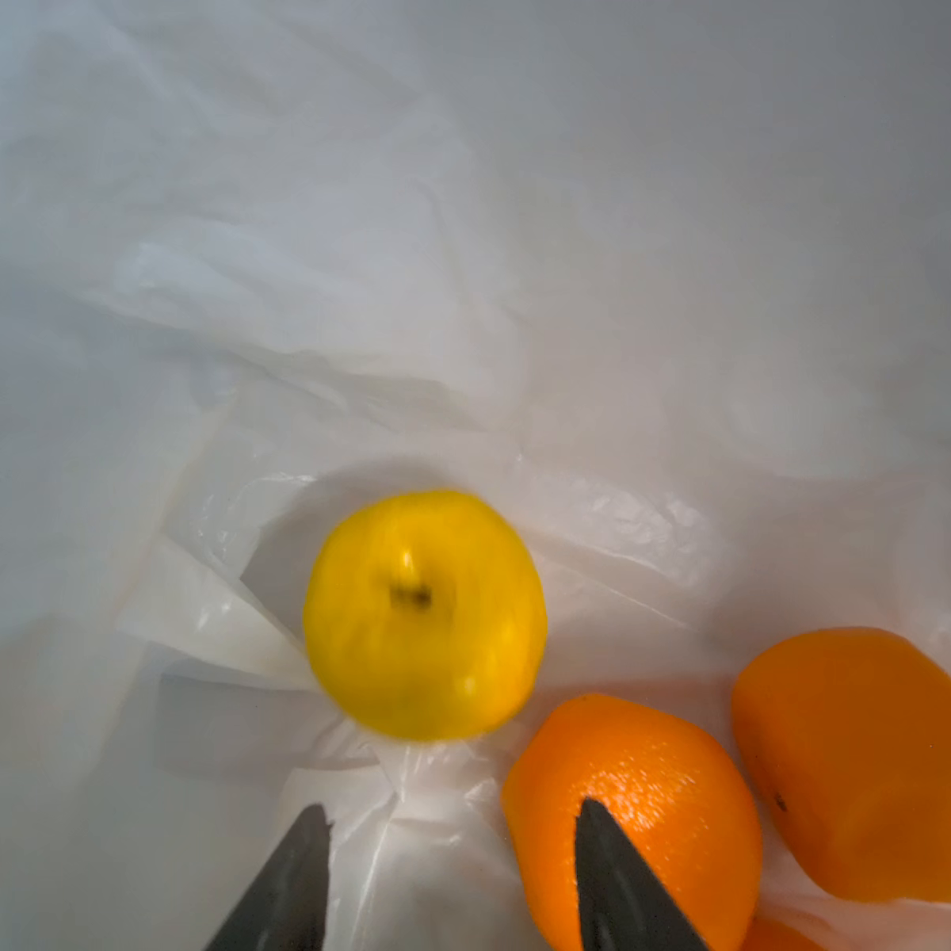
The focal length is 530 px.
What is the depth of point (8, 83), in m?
0.314
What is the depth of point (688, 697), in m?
0.202
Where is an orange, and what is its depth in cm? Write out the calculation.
Pixel: (613, 750)
Opposite edges: (507, 822), (758, 822)
Span in pixels = 758 − 507 = 251 px
True span ≈ 7.1 cm
Depth = focal length × true span ÷ span in pixels = 530 × 7.1 ÷ 251 = 15.0 cm
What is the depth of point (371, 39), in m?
0.306
